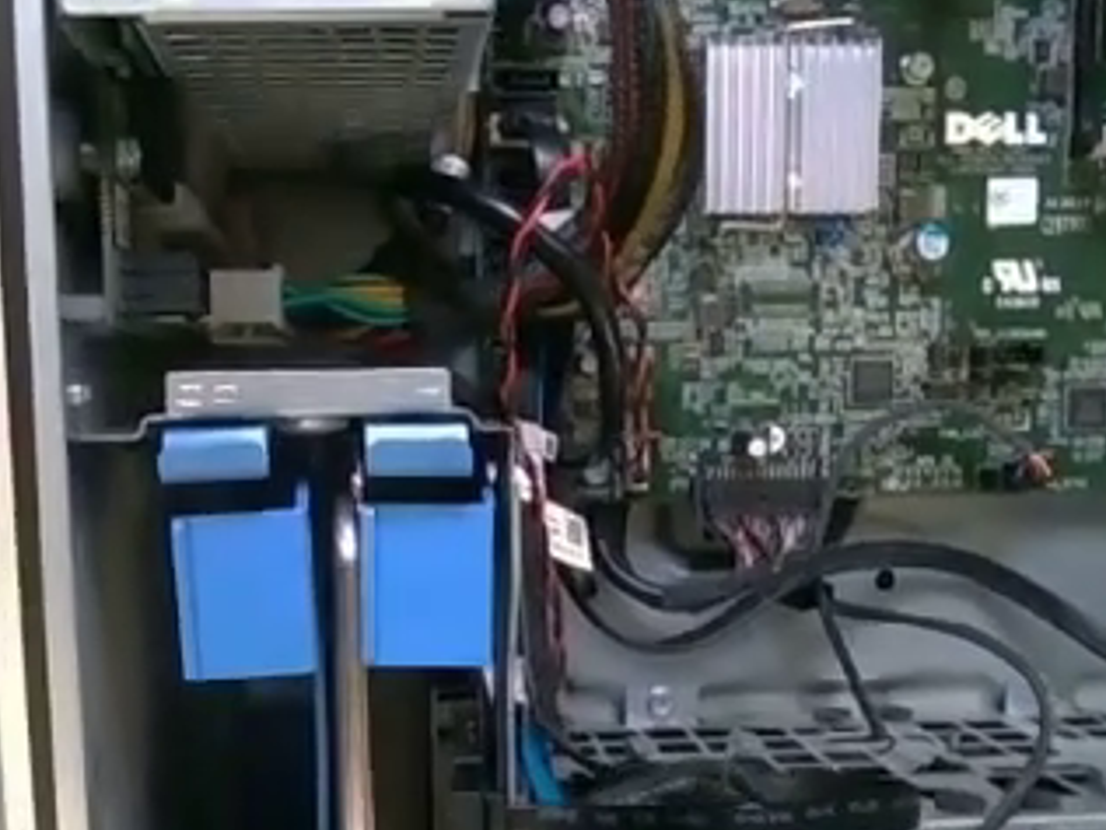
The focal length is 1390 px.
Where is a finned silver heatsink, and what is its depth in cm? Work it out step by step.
Location: (792, 103)
Opposite edges: (792, 36), (792, 215)
Size in the image = 215 − 36 = 179 px
Actual size ≈ 4.3 cm
Depth = focal length × actual size ÷ size in the image = 1390 × 4.3 ÷ 179 = 33.4 cm
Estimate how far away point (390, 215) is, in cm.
33.7
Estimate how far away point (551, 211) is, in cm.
27.8
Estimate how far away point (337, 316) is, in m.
0.283
